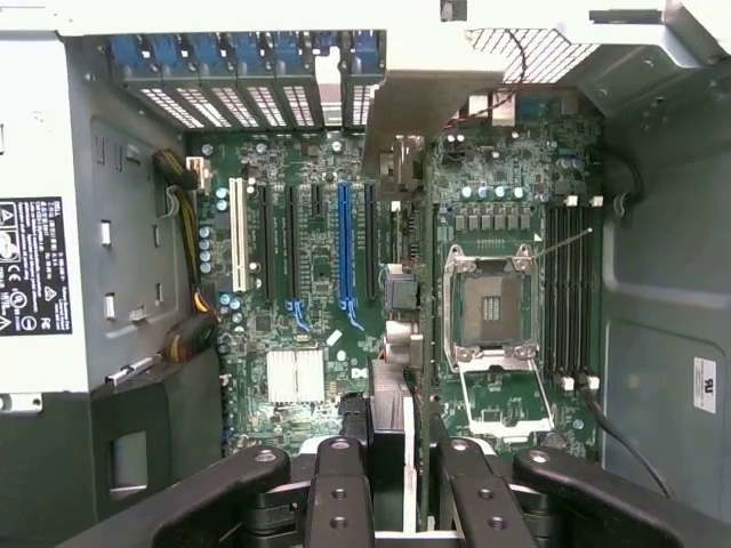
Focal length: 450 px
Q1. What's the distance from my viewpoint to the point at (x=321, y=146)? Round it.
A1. Close to 35 centimeters.

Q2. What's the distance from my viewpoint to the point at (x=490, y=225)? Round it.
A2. Close to 36 centimeters.

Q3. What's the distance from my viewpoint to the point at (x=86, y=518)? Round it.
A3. Close to 21 centimeters.

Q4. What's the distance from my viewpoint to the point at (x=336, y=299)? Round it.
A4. Close to 36 centimeters.

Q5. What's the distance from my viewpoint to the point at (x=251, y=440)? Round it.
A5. Close to 36 centimeters.

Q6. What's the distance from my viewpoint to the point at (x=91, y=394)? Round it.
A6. Close to 21 centimeters.

